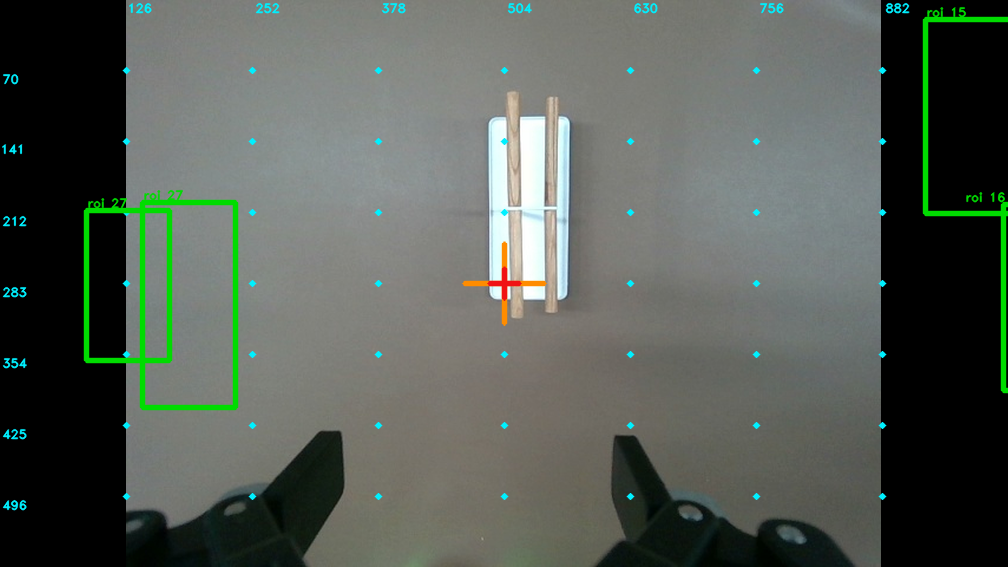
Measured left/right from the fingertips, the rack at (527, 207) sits 0.03 m to the right.
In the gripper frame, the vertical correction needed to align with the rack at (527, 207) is 0.13 m up.
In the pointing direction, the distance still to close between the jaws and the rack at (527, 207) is 0.40 m.
